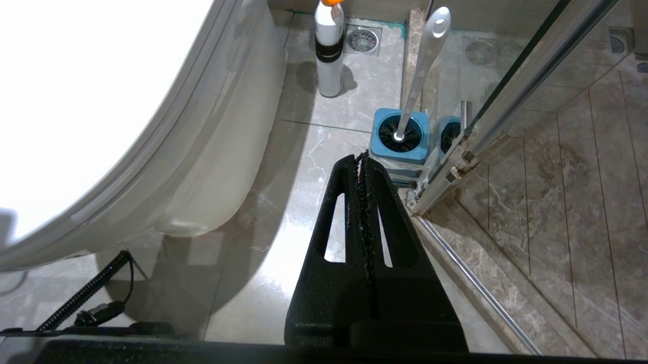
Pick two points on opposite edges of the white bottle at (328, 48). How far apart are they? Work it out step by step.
Real size ≈ 5.5 cm
Edges: (316, 48), (342, 48)
Size in the image = 342 − 316 = 26 px
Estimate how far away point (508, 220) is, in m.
0.66
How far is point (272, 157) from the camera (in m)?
0.76
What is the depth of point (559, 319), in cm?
59.3
